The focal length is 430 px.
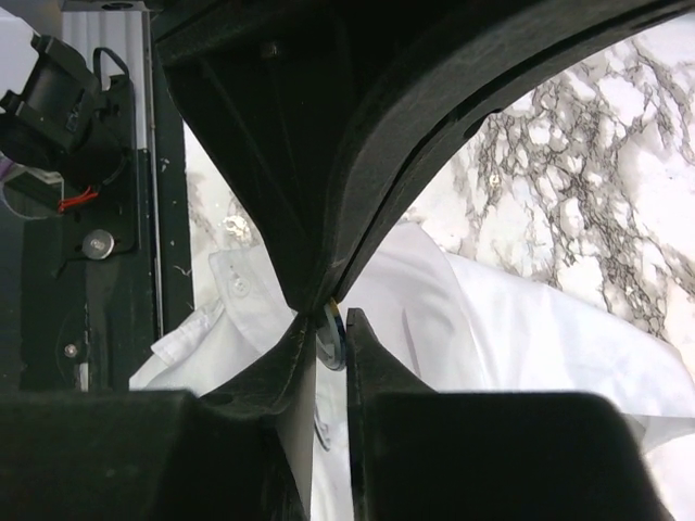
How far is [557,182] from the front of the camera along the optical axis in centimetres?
41.4

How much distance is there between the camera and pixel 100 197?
16.54 inches

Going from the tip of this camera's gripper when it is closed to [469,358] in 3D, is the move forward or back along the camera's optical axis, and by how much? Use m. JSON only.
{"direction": "forward", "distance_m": 0.158}

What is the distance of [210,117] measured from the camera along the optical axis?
0.104m

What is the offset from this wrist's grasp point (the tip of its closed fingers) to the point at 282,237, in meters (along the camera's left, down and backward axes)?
(0.013, -0.027, 0.030)

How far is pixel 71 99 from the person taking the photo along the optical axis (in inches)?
12.80

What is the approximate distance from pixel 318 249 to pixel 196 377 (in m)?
0.178

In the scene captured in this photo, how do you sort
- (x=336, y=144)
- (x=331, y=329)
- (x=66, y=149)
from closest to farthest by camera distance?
(x=336, y=144)
(x=331, y=329)
(x=66, y=149)

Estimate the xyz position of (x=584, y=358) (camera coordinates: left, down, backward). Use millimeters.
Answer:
(-189, 77, -340)

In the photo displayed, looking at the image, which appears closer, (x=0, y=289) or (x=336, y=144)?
(x=336, y=144)

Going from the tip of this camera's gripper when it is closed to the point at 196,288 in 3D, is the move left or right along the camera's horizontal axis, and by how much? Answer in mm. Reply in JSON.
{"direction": "left", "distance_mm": 139}

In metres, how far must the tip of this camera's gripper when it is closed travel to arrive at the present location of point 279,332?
0.107

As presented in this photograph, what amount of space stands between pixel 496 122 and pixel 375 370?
0.406 m

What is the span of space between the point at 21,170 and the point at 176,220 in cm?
17.4

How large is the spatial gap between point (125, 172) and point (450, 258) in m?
0.331

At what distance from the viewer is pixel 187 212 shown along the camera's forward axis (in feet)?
1.385

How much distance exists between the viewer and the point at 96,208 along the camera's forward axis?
41.7 centimetres

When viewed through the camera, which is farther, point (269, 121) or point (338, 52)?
point (269, 121)

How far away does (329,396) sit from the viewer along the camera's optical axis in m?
0.272

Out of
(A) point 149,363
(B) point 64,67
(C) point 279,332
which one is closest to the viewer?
(C) point 279,332

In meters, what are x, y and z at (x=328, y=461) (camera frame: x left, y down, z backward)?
(0.015, 0.138, -0.294)

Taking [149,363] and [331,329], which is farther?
[149,363]

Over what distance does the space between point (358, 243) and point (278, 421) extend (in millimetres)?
50

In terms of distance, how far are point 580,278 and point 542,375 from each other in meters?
0.108

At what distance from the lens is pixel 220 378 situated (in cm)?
25.0

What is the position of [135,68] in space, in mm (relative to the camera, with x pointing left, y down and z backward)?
(236, -213, -462)

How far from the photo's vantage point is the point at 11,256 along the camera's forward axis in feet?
1.349
